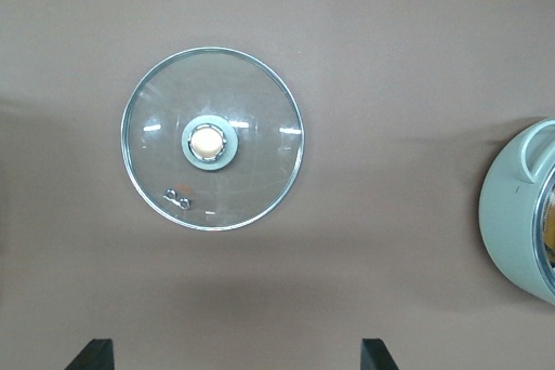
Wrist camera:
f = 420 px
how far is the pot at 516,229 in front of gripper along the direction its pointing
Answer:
31.2 cm
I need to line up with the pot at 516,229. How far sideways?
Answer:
right 29.7 cm
